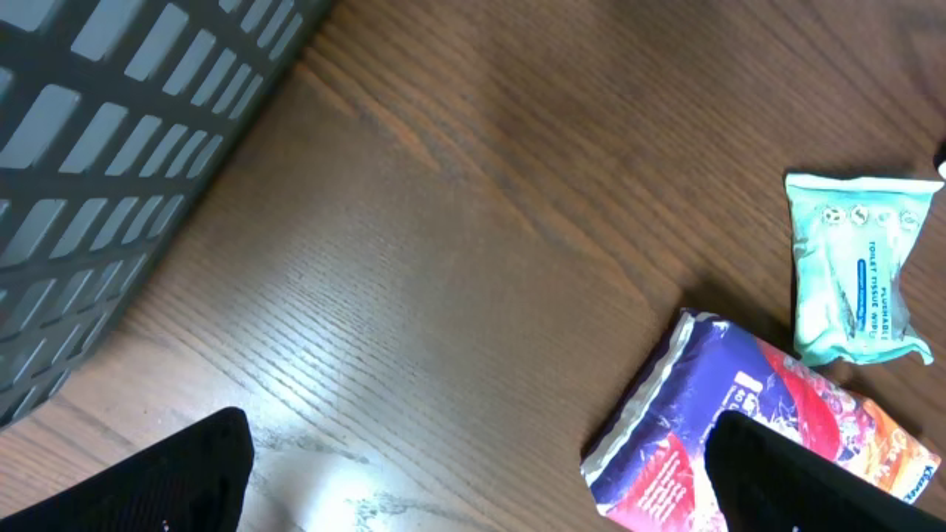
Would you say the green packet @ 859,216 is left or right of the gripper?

right

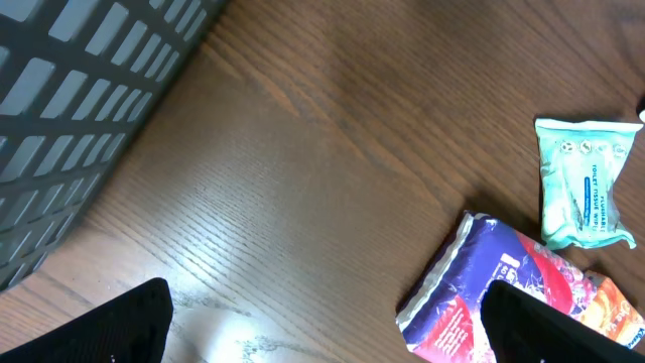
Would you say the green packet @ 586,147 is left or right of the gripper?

right

